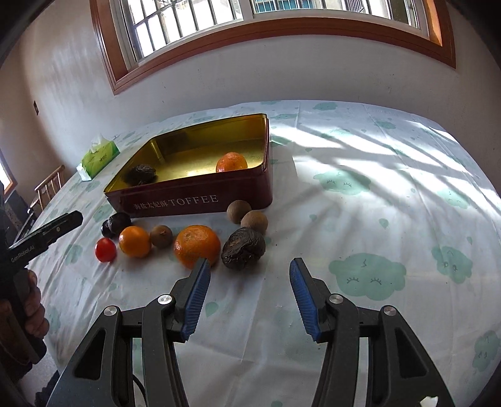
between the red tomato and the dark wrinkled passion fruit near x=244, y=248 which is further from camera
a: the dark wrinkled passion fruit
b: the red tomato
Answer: b
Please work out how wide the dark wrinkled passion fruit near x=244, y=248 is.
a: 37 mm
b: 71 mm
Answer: a
